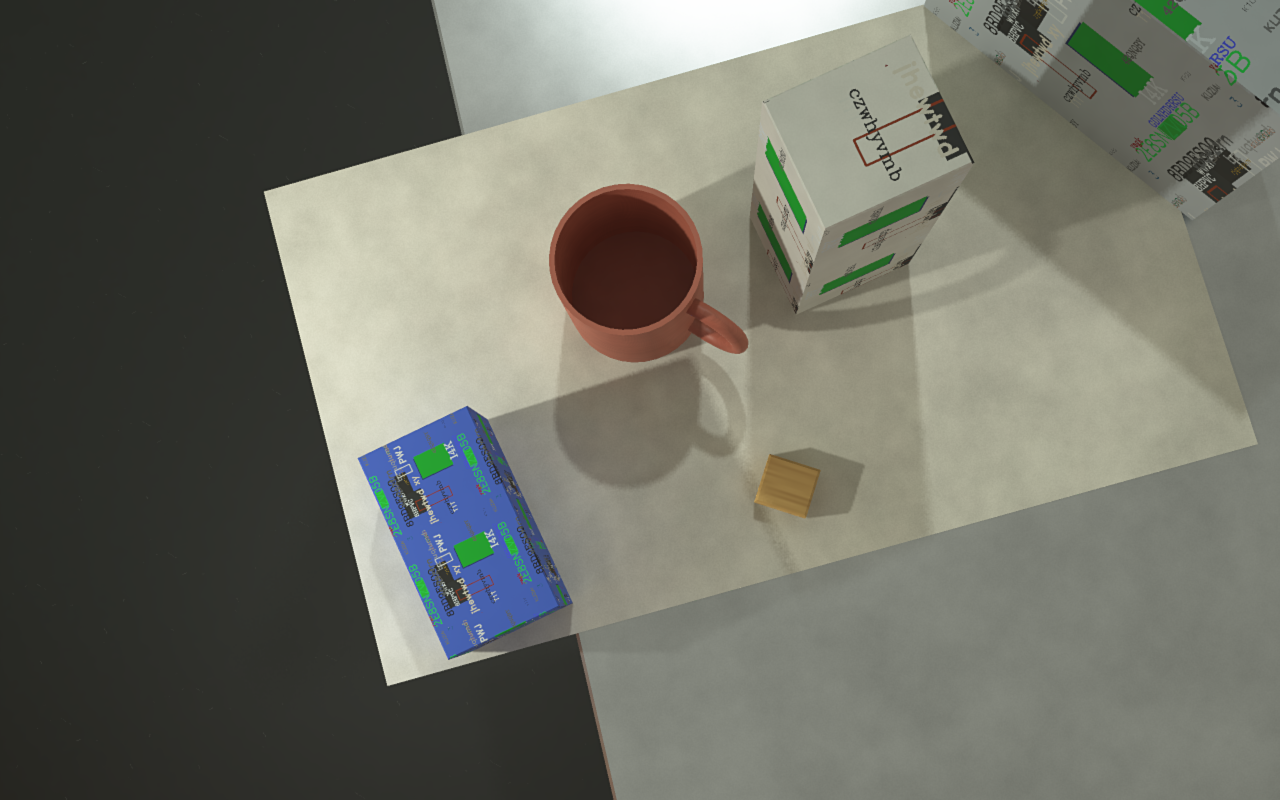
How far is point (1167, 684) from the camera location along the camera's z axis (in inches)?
33.56

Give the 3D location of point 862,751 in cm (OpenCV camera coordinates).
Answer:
(13.0, 20.5, 85.6)

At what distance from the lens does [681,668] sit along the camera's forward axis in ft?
2.84

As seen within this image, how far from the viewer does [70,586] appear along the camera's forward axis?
6.025 feet

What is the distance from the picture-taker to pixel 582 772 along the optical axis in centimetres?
178.0

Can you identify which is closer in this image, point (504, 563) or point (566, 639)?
point (504, 563)

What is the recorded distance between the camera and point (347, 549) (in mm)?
1825

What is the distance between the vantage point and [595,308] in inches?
35.00

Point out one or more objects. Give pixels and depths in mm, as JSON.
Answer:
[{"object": "block", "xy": [787, 486], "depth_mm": 860}, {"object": "box", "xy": [854, 172], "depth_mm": 666}]

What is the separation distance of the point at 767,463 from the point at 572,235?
176 mm

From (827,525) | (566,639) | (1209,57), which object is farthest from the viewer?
(566,639)

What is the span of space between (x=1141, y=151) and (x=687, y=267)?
273 mm

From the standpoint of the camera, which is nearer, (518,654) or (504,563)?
(504,563)

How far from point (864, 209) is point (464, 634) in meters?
0.32

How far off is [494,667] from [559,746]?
124 millimetres

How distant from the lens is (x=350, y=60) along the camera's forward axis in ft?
6.22

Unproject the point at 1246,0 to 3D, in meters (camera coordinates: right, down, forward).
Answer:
(0.298, -0.196, 0.720)

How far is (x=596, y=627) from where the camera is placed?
34.30 inches
